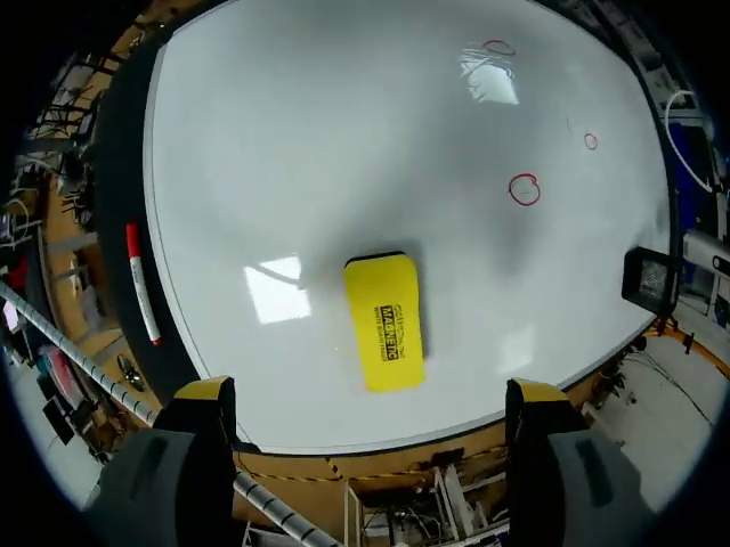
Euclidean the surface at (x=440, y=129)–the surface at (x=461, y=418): 29.8 centimetres
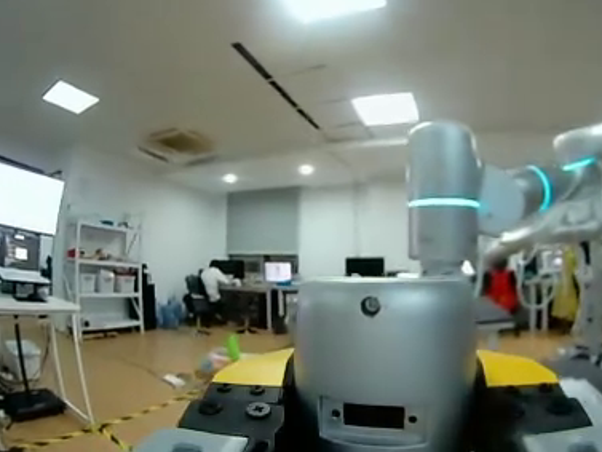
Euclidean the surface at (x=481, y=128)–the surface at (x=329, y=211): 260.7 centimetres
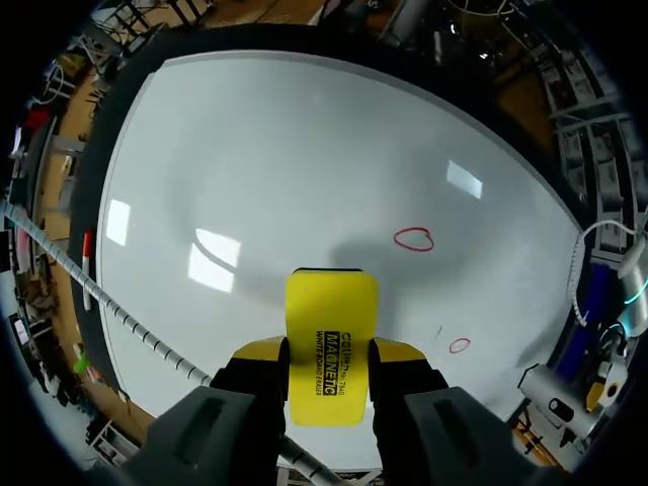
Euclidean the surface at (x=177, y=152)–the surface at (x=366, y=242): 20.6 centimetres
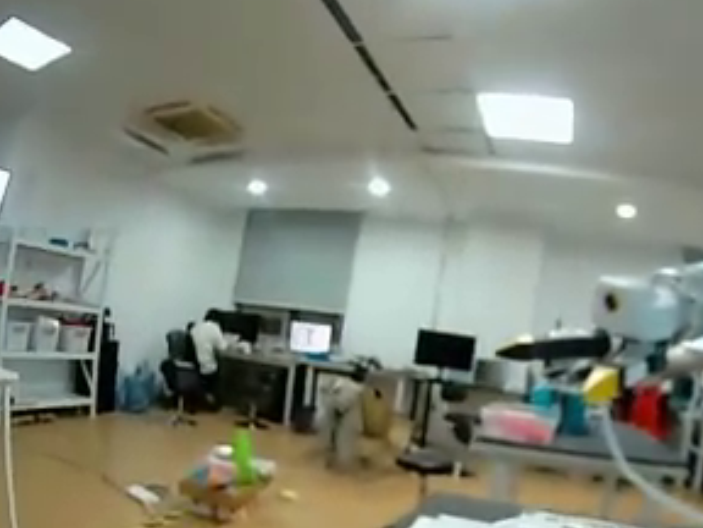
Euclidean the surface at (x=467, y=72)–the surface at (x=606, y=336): 269.7 centimetres
